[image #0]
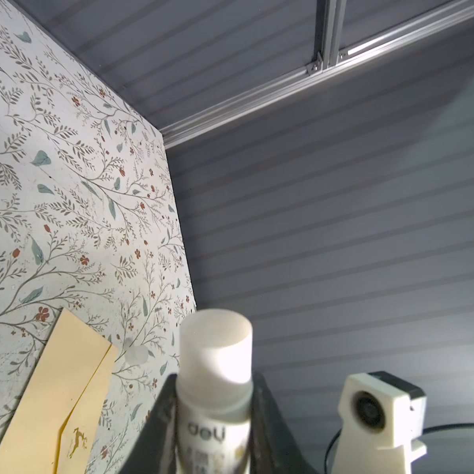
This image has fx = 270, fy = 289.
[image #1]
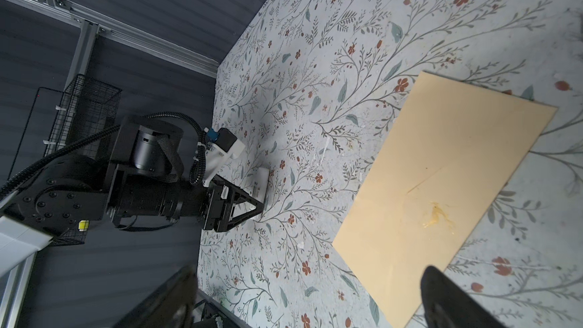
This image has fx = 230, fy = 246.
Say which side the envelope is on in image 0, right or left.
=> left
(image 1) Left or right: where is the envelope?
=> right
